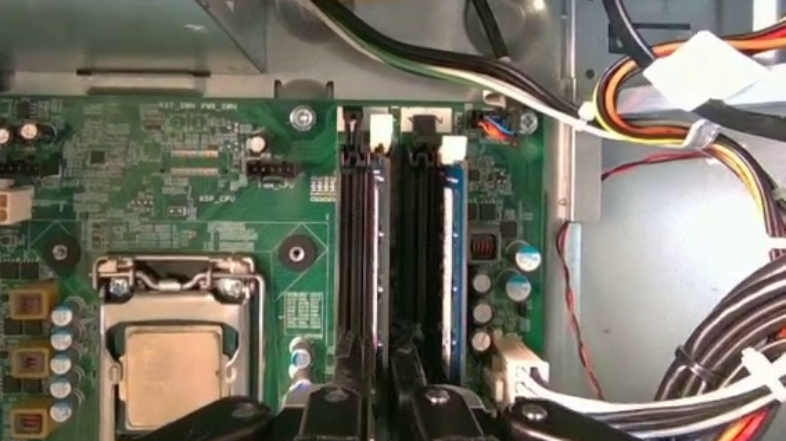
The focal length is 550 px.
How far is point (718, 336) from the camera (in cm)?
13.5
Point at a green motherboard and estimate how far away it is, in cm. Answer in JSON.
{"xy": [47, 207], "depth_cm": 17.4}
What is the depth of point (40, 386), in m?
0.173
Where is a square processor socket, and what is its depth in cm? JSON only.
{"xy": [171, 362], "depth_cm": 17.0}
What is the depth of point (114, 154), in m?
0.175
